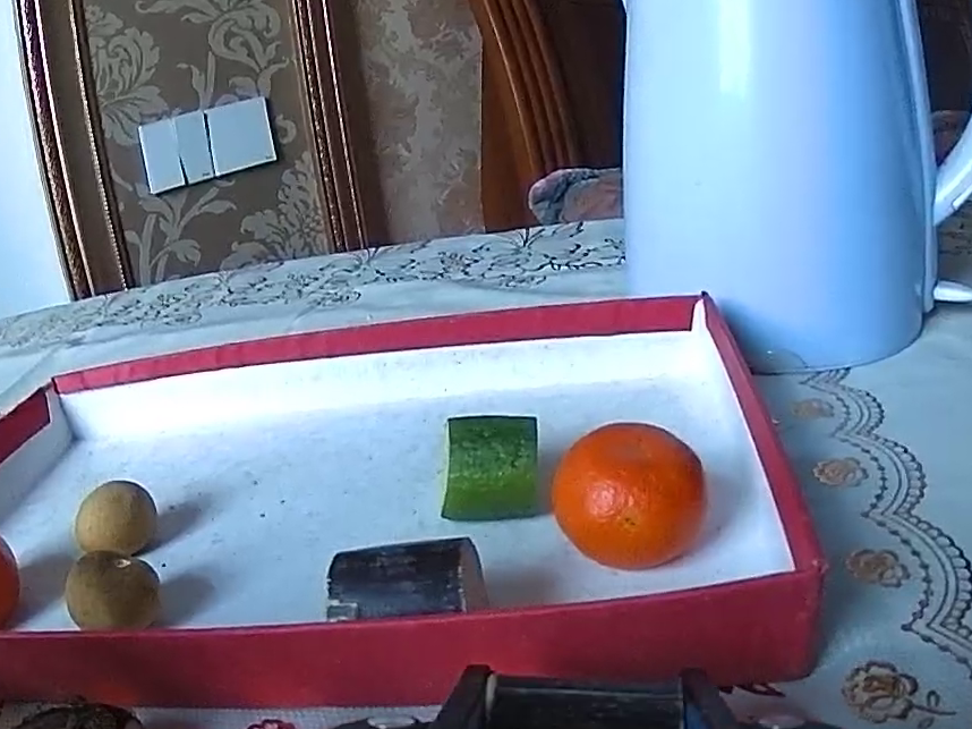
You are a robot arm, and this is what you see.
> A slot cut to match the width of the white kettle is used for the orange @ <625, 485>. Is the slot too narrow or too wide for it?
Too wide
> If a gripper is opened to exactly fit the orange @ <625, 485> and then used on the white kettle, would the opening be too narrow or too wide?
Too narrow
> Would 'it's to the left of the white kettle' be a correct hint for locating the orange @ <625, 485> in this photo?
Yes
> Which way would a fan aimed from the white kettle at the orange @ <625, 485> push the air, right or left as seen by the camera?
Left
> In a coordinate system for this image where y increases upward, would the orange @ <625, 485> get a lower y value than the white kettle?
Yes
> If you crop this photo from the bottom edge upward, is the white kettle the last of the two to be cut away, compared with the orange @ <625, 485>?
Yes
